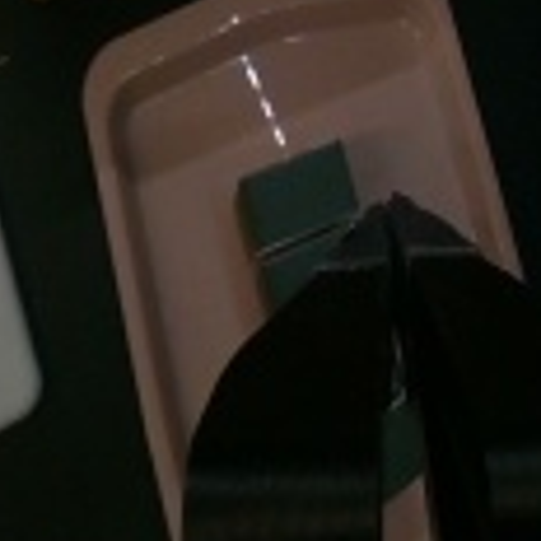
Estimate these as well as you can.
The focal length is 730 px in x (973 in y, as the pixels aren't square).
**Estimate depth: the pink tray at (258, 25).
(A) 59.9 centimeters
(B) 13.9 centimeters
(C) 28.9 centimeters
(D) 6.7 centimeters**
C

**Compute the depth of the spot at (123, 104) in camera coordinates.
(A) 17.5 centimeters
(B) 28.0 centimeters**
B

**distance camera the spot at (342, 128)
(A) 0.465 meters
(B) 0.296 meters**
B

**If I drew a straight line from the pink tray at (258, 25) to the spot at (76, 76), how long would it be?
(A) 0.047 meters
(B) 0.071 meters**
B

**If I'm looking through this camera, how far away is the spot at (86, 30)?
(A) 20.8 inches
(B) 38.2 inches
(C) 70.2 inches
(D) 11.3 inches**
D

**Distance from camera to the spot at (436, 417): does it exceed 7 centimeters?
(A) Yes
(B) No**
A

